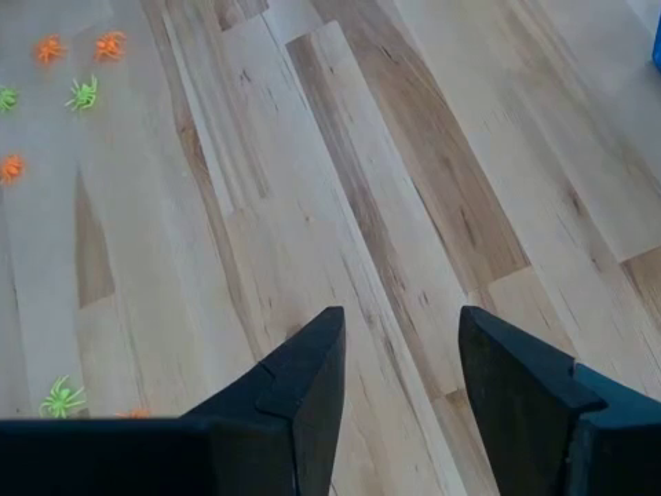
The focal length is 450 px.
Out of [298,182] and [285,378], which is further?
[298,182]

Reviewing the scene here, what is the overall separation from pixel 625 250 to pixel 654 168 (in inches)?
2.13

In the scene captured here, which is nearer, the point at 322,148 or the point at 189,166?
the point at 322,148

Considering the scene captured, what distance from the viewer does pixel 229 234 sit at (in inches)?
12.70

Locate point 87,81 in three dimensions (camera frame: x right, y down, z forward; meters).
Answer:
(-0.207, -0.142, 0.397)

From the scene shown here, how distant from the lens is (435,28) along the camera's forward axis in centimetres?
31.7

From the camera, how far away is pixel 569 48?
285 mm

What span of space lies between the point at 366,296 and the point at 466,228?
0.076 m

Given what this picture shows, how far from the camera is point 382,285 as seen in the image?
283 millimetres

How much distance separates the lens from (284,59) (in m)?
0.347

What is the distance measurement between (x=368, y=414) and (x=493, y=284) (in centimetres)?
10.8

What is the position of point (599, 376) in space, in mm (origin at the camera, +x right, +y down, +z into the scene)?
(43, 21, 68)

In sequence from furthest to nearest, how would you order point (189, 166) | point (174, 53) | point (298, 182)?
point (174, 53)
point (189, 166)
point (298, 182)

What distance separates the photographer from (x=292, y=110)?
333mm

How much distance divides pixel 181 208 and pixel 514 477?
12.12 inches

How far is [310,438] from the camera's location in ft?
0.223

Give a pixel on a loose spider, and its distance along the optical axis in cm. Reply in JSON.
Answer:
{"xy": [83, 94], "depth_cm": 39.5}

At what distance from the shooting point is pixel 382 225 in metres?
0.292
